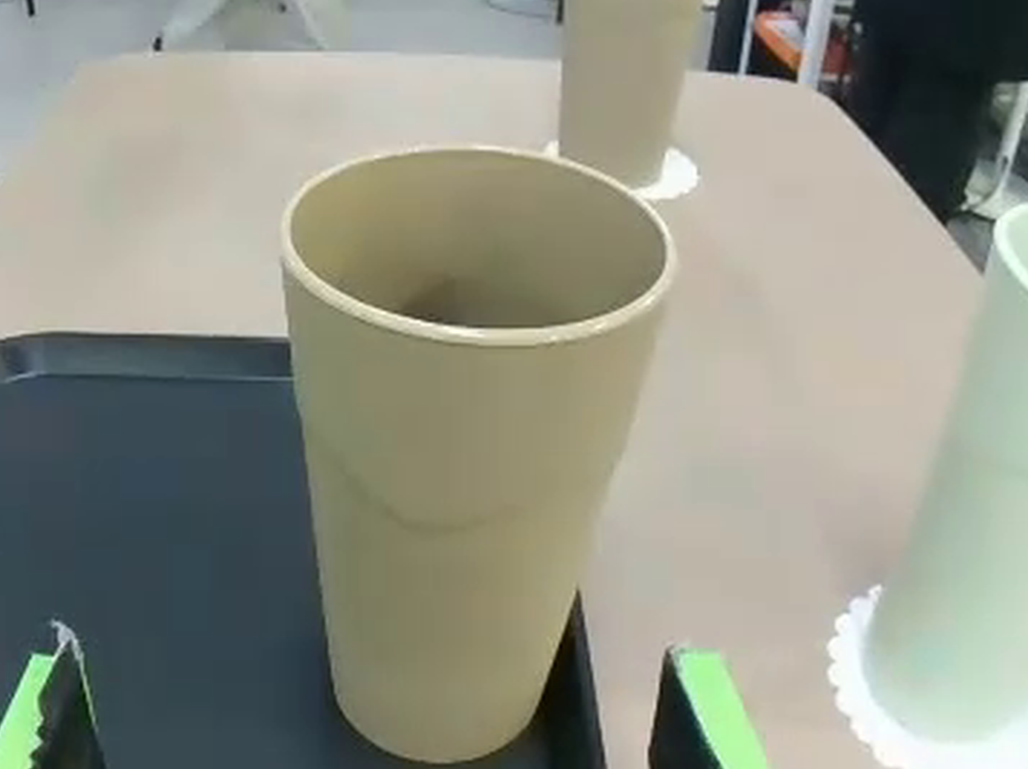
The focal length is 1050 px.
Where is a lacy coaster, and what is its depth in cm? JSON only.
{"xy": [948, 741], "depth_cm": 28.7}
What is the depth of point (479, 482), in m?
0.209
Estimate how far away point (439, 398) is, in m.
0.195
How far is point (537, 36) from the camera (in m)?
3.391
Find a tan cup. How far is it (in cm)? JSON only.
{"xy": [473, 447], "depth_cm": 20.2}
